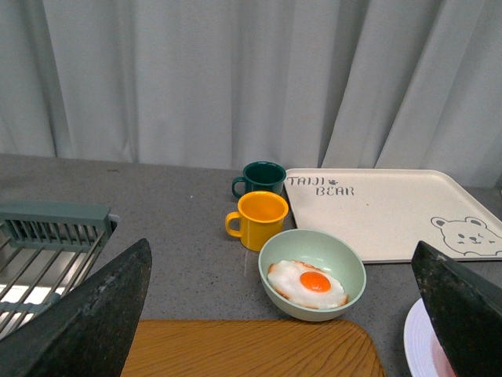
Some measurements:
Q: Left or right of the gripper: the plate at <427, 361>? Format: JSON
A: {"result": "right"}
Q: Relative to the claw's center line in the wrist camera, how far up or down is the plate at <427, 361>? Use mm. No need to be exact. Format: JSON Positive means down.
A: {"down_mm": 254}
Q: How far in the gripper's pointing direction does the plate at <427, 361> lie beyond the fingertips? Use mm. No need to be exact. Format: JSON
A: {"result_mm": 117}
